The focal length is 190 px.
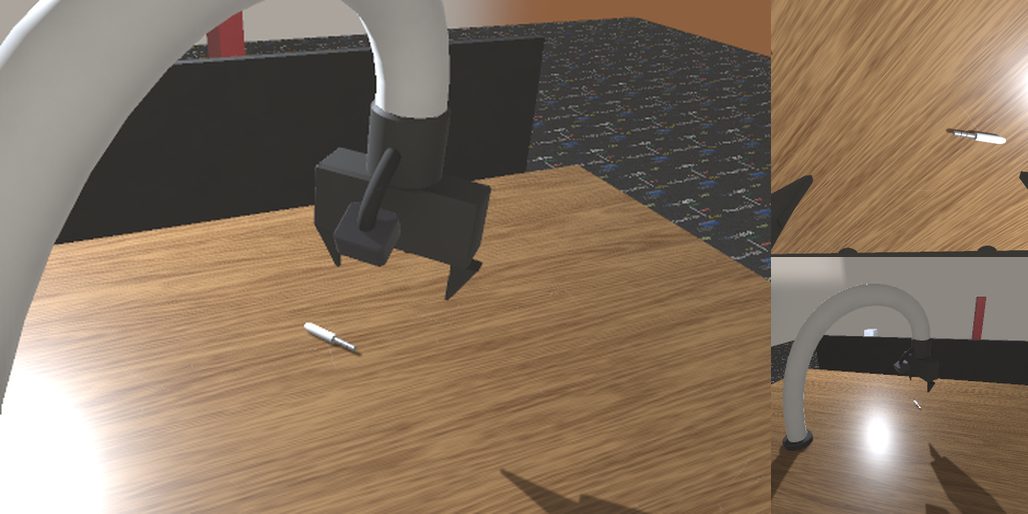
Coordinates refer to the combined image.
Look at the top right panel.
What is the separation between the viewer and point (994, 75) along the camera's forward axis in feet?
0.689

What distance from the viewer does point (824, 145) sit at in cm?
25.2

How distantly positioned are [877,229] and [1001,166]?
0.755ft

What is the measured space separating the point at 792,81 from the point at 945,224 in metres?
0.314

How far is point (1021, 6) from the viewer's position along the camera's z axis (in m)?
0.180

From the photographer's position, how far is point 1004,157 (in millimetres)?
262

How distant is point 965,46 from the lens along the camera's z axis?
0.197 m

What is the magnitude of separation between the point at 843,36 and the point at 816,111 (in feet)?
0.295

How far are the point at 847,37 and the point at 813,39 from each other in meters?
0.034

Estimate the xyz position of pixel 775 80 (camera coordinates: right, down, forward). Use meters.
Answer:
(-0.131, -0.051, 0.214)

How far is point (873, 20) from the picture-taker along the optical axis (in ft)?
0.614

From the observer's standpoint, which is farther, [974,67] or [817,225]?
[817,225]

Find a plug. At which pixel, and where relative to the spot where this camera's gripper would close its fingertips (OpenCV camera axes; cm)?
(981, 137), offset (9.6, -1.3, 13.8)

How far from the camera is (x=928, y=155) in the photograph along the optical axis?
0.259 metres

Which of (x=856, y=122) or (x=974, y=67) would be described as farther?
(x=856, y=122)

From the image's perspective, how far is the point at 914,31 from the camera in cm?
19.1

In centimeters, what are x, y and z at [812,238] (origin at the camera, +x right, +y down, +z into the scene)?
(-14.6, 18.7, 33.6)
